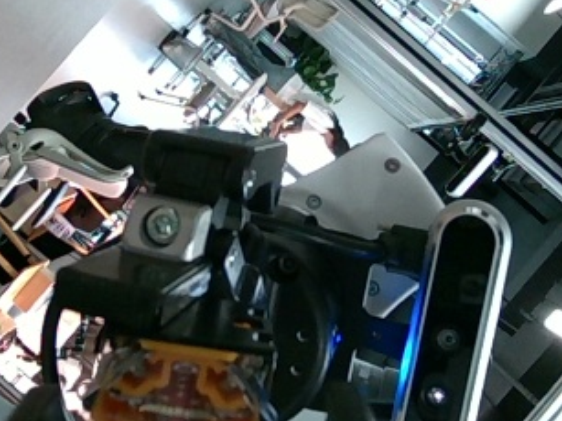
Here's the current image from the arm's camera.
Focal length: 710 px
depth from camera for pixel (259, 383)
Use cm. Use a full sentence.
The distance from the camera to pixel (259, 383) is 18.1 cm.
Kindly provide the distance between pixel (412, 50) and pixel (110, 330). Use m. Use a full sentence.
As the crow flies, pixel (412, 50) to pixel (110, 330) is 1.193 m.
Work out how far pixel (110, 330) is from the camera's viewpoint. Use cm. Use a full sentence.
Pixel (110, 330) sits 17.7 cm from the camera.
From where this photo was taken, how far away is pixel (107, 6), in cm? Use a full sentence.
The distance between the lens and pixel (107, 6) is 136.0 cm.
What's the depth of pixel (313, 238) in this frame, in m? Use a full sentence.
The z-distance from the camera to pixel (313, 238) is 0.272 m.
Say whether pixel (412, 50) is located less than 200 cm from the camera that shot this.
Yes.
